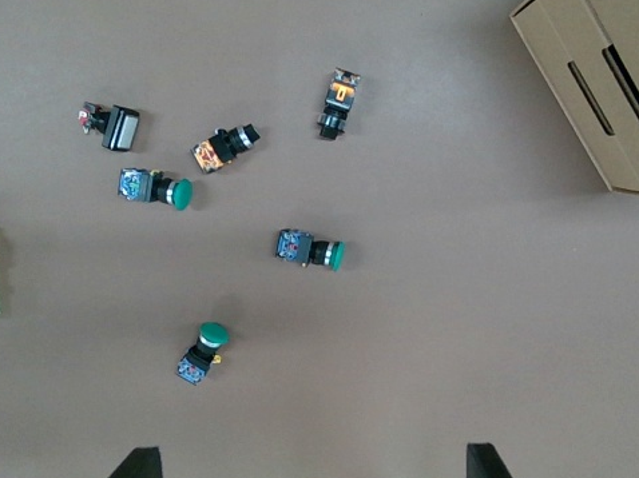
Looking through the camera, the spot at 522,112 is about 23.7 inches away.
From the lens, the spot at 270,389 is about 27.0 inches away.
The photo places the spot at 313,402 at a depth of 27.0 inches.
Measured from the camera, the spot at 317,207 is 25.2 inches away.
